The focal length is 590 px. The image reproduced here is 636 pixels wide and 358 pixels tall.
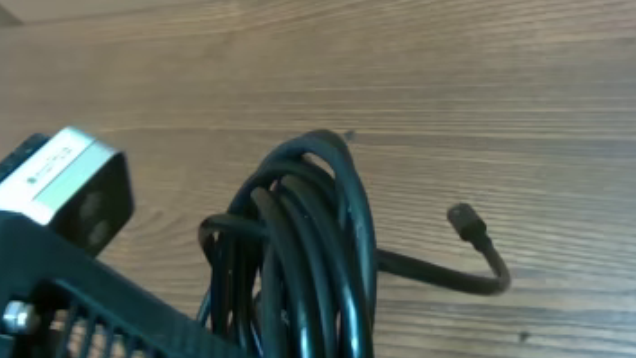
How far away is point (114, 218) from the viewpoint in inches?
8.63

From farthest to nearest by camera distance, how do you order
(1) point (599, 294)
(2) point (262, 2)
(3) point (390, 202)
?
(2) point (262, 2)
(3) point (390, 202)
(1) point (599, 294)

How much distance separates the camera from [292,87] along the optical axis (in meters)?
0.541

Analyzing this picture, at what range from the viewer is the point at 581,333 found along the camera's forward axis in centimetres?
33.5

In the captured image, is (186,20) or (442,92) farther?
(186,20)

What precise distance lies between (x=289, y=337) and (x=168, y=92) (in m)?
0.565

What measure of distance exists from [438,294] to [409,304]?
0.068ft

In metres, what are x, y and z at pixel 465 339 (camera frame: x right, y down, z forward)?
(0.092, 0.100, 0.363)

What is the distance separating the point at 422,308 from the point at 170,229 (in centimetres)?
25.0

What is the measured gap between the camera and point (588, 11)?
435 mm

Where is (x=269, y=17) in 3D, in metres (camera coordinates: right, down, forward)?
(-0.050, -0.167, 0.606)

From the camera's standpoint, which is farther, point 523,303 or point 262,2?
point 262,2

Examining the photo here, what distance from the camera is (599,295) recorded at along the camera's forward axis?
1.118ft

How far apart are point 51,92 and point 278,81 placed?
35.6cm

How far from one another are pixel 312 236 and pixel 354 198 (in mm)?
12

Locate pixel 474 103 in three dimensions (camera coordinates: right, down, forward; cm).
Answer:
(11.8, -5.7, 44.2)

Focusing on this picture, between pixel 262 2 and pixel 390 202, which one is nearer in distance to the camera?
pixel 390 202

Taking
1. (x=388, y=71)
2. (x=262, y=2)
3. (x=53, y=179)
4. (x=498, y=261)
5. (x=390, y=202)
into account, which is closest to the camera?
(x=53, y=179)

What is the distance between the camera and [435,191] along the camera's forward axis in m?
0.422

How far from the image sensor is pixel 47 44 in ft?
2.651

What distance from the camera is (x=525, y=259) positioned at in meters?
0.369

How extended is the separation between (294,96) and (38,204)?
1.196 feet

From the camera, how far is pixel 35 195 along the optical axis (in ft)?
0.615
